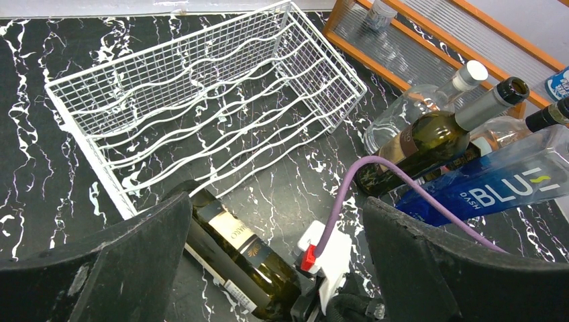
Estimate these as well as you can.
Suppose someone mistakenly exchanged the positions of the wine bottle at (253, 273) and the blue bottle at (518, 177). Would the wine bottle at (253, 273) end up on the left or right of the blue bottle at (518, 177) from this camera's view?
right

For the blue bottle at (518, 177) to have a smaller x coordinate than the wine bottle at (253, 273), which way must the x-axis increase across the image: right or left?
left

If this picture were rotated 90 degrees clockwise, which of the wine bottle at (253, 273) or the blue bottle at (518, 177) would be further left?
the wine bottle

